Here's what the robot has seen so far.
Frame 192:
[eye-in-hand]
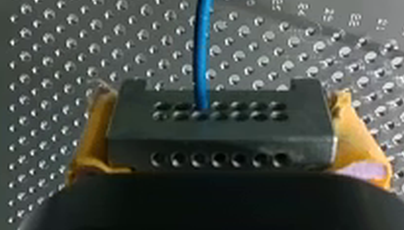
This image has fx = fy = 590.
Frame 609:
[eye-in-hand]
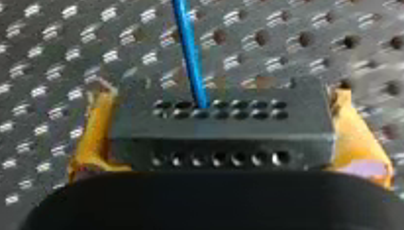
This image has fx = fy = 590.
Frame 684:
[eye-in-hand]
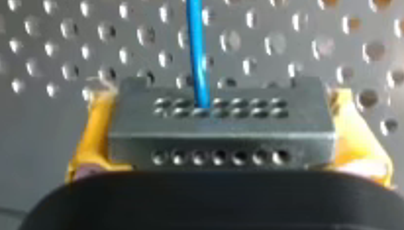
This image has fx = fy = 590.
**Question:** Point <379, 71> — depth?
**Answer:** 0.239 metres.

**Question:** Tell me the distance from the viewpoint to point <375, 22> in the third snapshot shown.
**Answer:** 0.236 metres.

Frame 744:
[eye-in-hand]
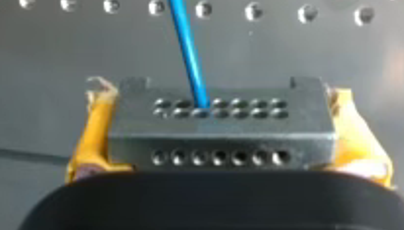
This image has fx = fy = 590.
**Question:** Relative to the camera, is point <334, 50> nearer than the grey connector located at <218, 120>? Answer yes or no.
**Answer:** No.

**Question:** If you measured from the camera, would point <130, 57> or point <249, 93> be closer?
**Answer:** Point <249, 93>.

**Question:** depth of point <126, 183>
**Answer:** 0.091 metres.

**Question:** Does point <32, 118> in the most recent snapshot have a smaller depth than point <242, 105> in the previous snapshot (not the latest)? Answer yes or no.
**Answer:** No.

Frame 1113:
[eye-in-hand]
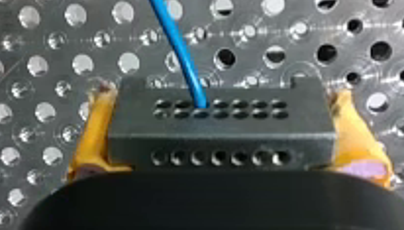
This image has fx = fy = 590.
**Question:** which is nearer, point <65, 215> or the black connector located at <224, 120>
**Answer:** Point <65, 215>.

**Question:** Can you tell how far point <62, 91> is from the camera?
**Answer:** 0.255 metres.

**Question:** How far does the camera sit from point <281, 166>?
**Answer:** 0.124 metres.

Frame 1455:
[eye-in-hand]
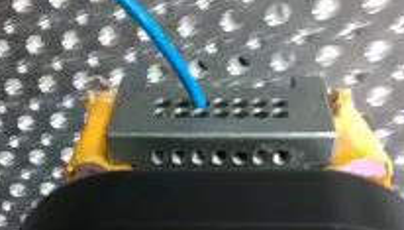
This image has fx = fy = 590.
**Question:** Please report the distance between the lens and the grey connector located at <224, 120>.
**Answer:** 0.126 metres.

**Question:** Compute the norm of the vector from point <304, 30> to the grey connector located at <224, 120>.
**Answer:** 0.140 metres.

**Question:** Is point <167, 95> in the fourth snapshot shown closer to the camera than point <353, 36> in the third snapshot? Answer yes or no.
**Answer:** Yes.

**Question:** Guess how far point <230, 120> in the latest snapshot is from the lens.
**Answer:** 0.126 metres.

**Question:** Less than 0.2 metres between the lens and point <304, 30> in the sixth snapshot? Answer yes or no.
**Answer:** No.

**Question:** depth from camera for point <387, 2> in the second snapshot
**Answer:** 0.259 metres.

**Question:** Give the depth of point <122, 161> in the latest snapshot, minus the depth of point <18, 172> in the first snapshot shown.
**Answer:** -0.430 metres.

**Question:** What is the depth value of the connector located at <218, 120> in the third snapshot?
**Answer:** 0.125 metres.

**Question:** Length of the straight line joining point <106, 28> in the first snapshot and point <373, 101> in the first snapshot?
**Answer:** 0.224 metres.

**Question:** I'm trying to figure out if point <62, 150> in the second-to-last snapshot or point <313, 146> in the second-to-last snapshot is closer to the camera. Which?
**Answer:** Point <313, 146> in the second-to-last snapshot.

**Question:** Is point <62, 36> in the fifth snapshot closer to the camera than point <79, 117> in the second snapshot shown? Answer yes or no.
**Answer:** Yes.

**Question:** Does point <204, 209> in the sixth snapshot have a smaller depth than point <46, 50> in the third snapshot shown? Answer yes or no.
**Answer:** Yes.

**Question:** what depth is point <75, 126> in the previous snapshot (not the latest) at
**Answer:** 0.257 metres.

